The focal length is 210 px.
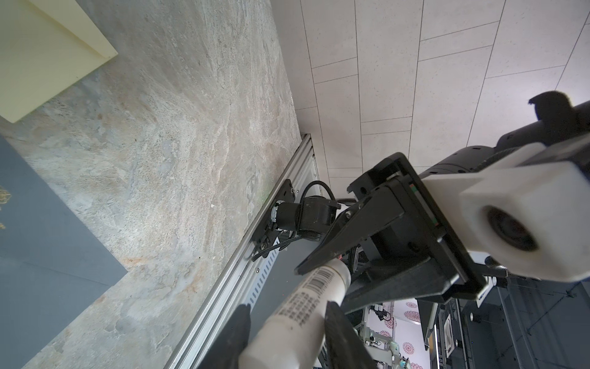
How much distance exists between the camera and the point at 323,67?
56.2 cm

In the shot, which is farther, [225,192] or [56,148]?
[225,192]

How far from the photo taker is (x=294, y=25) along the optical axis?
1.725 ft

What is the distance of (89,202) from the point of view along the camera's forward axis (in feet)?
0.663

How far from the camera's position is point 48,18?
0.171m

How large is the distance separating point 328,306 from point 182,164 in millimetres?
268

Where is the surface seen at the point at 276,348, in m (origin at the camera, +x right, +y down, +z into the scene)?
(-0.003, 0.050, 0.073)

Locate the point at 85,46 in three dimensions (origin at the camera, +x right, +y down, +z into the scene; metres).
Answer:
(-0.185, -0.131, 0.192)

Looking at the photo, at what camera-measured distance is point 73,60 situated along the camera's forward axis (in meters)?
0.185

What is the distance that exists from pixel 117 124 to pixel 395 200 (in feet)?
0.903

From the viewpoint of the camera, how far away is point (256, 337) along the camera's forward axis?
0.259 feet

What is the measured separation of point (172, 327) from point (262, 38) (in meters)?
0.521

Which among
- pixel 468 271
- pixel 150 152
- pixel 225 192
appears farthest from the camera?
pixel 225 192

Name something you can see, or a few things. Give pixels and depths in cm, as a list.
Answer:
- tube (306, 303): 9.5 cm

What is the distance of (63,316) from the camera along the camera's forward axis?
0.187 meters

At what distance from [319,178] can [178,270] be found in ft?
1.987

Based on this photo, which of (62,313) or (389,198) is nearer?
(389,198)

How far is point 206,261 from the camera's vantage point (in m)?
0.334
